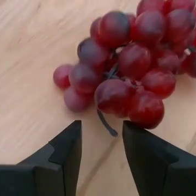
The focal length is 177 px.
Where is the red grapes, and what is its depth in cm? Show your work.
Position in the image: (144, 54)
Edge pixels: (110, 10), (163, 114)
Size in the image = sqrt((163 - 110)**2 + (114 - 10)**2) = 117 px
Real size ~ 6.4 cm
Depth = focal length * real size / size in the image = 177 * 6.4 / 117 = 9.7 cm
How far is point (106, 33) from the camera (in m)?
0.099
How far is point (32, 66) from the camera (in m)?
0.133
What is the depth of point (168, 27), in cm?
10.2
